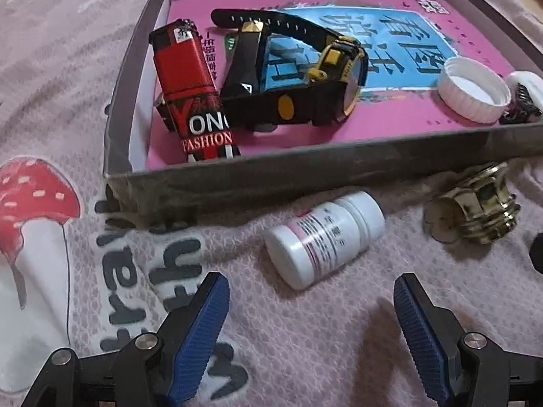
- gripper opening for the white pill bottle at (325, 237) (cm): 2.7
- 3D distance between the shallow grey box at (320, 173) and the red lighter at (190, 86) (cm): 6.7
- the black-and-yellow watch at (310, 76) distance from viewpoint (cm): 13.3
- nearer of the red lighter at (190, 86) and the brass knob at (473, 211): red lighter
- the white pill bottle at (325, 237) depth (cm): 12.1
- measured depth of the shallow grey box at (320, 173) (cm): 13.1
